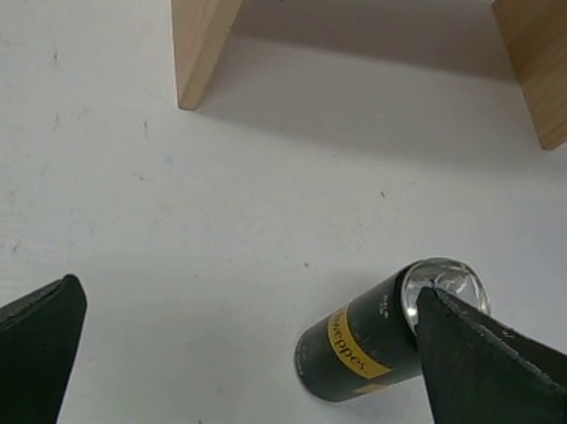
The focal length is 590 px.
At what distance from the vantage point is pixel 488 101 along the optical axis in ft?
2.023

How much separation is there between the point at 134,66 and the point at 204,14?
0.095 m

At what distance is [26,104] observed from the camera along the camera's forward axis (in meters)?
0.421

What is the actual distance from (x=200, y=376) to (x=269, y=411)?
52 millimetres

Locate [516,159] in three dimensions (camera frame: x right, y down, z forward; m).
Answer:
(0.234, -0.053, 0.594)

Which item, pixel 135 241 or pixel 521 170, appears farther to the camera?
pixel 521 170

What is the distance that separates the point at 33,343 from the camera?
0.390 ft

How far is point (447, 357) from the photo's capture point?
4.93 inches

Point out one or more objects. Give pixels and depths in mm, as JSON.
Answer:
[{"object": "dark yellow-banded can", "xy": [369, 343], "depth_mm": 320}]

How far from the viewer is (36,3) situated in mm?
461

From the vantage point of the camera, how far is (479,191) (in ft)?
1.818

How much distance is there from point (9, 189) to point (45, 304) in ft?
0.977

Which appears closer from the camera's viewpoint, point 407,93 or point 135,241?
point 135,241

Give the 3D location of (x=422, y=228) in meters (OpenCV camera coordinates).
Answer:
(0.119, 0.014, 0.509)

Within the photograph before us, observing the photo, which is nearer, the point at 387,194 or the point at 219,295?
the point at 219,295

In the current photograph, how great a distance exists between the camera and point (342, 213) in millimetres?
484

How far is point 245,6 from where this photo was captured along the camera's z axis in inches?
21.43

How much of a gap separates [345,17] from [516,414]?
54.9 cm
